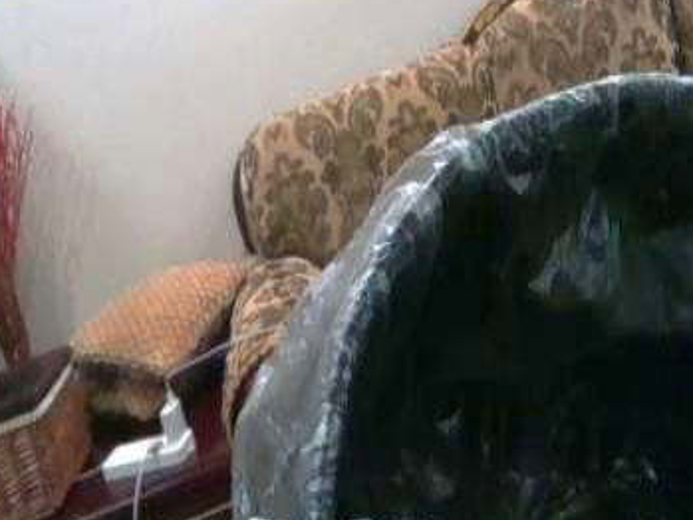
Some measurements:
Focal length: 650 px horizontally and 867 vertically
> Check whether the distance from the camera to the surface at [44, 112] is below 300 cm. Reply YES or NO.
YES
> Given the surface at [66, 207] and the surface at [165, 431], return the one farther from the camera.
The surface at [66, 207]
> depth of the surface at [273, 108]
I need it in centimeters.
207 cm
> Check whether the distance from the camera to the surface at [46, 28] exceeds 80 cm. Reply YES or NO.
YES
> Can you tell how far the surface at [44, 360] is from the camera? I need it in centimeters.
156 cm
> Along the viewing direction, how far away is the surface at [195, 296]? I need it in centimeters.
171 cm
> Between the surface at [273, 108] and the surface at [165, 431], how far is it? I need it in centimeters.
95 cm
